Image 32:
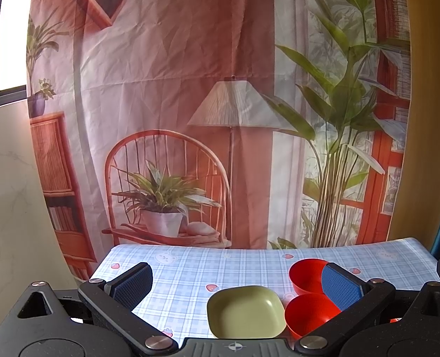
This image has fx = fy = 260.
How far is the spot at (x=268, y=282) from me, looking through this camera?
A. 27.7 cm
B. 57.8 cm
B. 57.8 cm
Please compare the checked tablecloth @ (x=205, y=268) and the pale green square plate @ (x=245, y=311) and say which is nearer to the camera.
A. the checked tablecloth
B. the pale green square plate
B. the pale green square plate
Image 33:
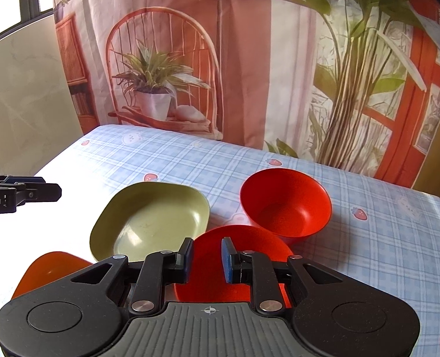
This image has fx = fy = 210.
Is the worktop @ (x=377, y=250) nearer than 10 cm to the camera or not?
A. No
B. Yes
A. No
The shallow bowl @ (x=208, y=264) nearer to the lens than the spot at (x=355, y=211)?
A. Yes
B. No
A. Yes
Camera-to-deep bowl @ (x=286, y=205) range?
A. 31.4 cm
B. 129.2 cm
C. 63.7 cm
A. 31.4 cm
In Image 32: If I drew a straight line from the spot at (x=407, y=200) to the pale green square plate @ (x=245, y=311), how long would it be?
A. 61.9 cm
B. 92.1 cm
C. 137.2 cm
A. 61.9 cm
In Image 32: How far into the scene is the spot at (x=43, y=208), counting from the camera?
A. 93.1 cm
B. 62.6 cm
A. 93.1 cm
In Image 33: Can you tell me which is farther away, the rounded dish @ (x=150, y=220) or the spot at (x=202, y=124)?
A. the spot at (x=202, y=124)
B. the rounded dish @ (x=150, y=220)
A. the spot at (x=202, y=124)
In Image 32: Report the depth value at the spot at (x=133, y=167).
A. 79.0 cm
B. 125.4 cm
A. 79.0 cm
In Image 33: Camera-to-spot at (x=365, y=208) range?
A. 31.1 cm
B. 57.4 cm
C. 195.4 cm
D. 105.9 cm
A. 31.1 cm
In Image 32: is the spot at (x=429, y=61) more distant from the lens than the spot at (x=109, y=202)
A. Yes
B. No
B. No
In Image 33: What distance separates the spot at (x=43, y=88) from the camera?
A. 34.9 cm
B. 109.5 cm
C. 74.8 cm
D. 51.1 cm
C. 74.8 cm
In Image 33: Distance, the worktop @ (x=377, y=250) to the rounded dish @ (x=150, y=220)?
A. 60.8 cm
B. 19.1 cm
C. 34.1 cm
C. 34.1 cm
